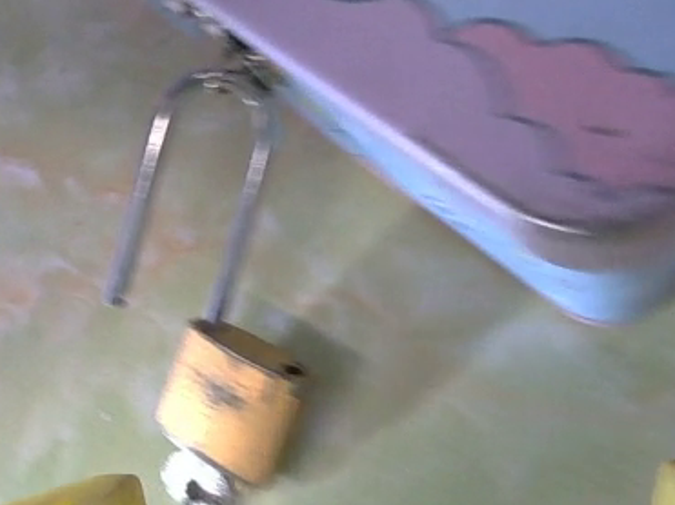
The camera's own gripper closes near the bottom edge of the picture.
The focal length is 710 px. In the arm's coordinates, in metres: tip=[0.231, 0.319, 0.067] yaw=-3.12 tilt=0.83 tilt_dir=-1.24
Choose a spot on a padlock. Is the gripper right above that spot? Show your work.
Padlock: at (231, 398)
Going straight down, the gripper lands at: (485, 495)
Gap right in the picture ≈ -0.048 m
Gap up in the picture ≈ 0.020 m
Picture right, in the arm's axes = (cos(yaw), sin(yaw)) = (cos(-3.12), sin(-3.12)) = (-1.000, -0.022)
Picture up, in the arm's axes = (-sin(yaw), cos(yaw)) = (0.022, -1.000)
Move = gap right · picture right + gap up · picture up = -0.048 · (-1.000, -0.022) + 0.020 · (0.022, -1.000) = (0.048, -0.019) m
Target = tip + move = (0.231, 0.319) + (0.048, -0.019) = (0.279, 0.300) m
Distance to move = √(0.048² + (-0.019)²) = 0.052 m
Lined up (within 0.02 m)? 0.052 ≥ 0.02, so no
